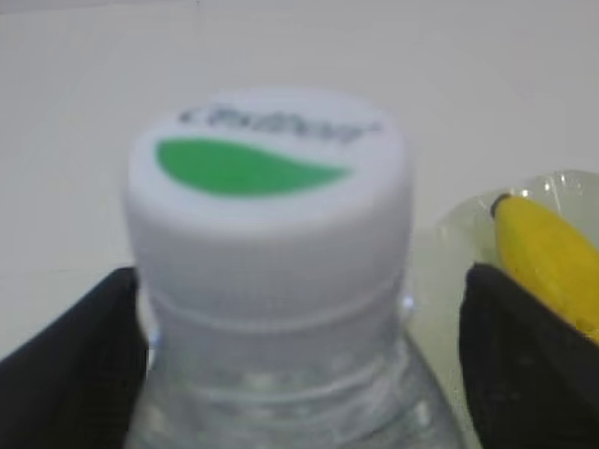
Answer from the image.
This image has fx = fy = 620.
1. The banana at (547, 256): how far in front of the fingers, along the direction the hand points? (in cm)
10.9
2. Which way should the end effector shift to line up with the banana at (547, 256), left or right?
right
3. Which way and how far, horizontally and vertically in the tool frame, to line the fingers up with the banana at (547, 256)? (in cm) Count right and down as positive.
(9.5, 5.4)
